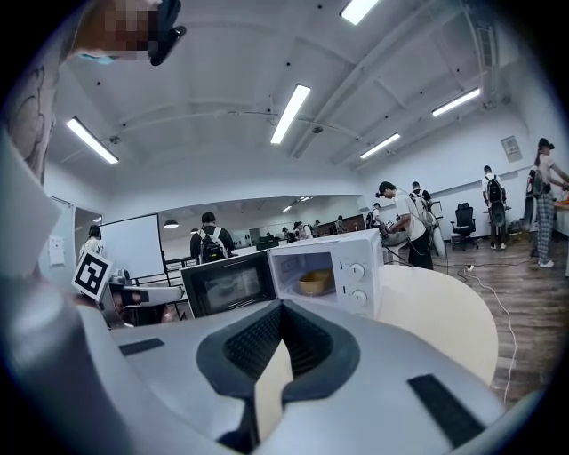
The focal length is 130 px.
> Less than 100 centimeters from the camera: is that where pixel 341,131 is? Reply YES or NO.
NO
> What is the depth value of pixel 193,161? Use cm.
262
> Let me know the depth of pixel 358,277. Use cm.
30
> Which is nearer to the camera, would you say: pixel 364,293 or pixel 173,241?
pixel 364,293
